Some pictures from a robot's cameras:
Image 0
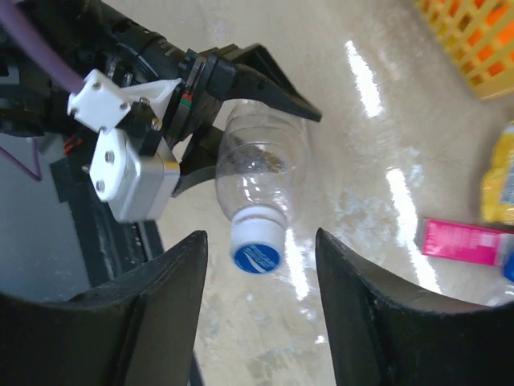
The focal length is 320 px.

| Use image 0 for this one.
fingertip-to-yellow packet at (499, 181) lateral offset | Right by 228 millimetres |
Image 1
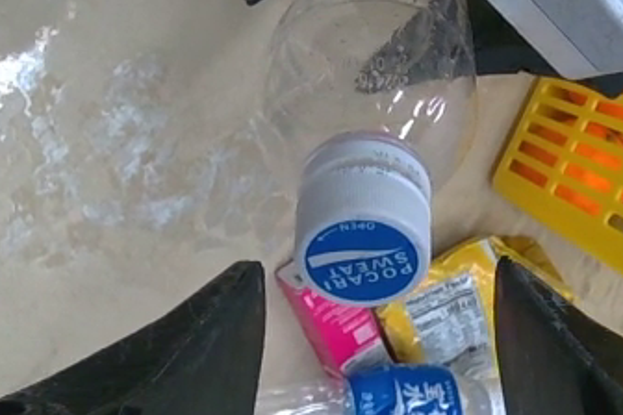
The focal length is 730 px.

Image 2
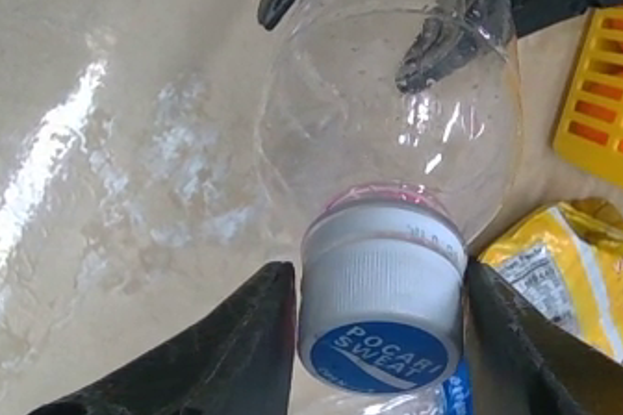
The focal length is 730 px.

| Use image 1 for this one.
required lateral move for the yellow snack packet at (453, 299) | Right |
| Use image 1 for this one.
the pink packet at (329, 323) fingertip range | 303 millimetres |
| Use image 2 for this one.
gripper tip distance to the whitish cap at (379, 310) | 25 millimetres |
